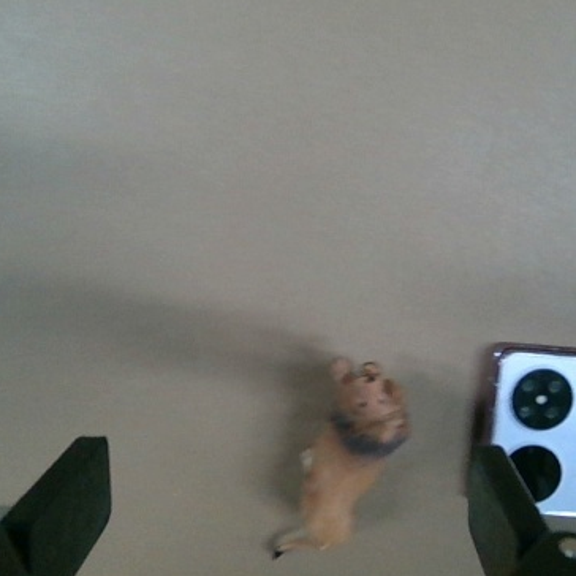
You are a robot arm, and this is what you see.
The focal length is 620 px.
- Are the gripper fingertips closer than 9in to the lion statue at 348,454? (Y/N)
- Y
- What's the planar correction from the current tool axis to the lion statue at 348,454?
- 0.7in to the right, 1.3in down
